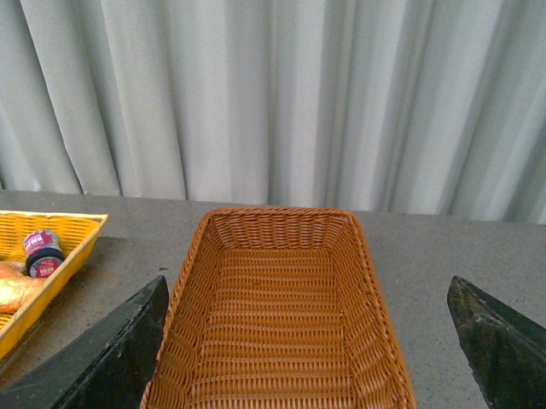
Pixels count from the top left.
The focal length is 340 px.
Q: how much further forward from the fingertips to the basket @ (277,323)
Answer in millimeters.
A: 222mm
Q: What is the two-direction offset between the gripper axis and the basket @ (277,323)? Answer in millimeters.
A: left: 3mm, down: 270mm
